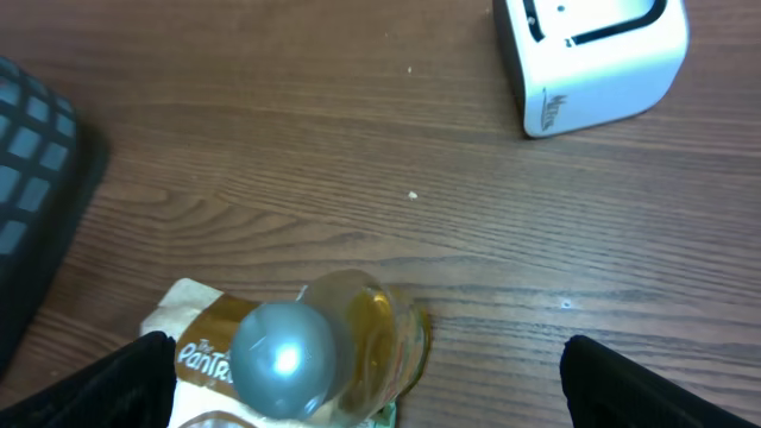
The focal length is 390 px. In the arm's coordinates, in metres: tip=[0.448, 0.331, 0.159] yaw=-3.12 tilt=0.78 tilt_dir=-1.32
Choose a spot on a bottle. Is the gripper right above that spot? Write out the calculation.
Bottle: at (381, 332)
Where the gripper would land: (429, 346)
Error right in the picture ≈ -0.009 m
Error up in the picture ≈ 0.006 m
Picture right, in the arm's axes = (cos(yaw), sin(yaw)) = (cos(-3.12), sin(-3.12)) = (-1.000, -0.022)
Picture up, in the arm's axes = (-sin(yaw), cos(yaw)) = (0.022, -1.000)
Move = error right × picture right + error up × picture up = -0.009 × (-1.000, -0.022) + 0.006 × (0.022, -1.000) = (0.009, -0.006) m
Target = tip + move = (0.448, 0.331) + (0.009, -0.006) = (0.457, 0.325) m
Distance to move = √(0.009² + (-0.006)²) = 0.011 m
Lined up (within 0.02 m)? 0.011 < 0.02, so yes
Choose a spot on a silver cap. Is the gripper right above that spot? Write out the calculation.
Silver cap: at (285, 356)
Where the gripper would land: (429, 346)
Error right in the picture ≈ -0.022 m
Error up in the picture ≈ -0.001 m
Picture right, in the arm's axes = (cos(yaw), sin(yaw)) = (cos(-3.12), sin(-3.12)) = (-1.000, -0.022)
Picture up, in the arm's axes = (-sin(yaw), cos(yaw)) = (0.022, -1.000)
Move = error right × picture right + error up × picture up = -0.022 × (-1.000, -0.022) + (-0.001) × (0.022, -1.000) = (0.022, 0.001) m
Target = tip + move = (0.448, 0.331) + (0.022, 0.001) = (0.470, 0.332) m
Distance to move = √(0.022² + 0.001²) = 0.022 m
Lined up (within 0.02 m)? 0.022 ≥ 0.02, so no
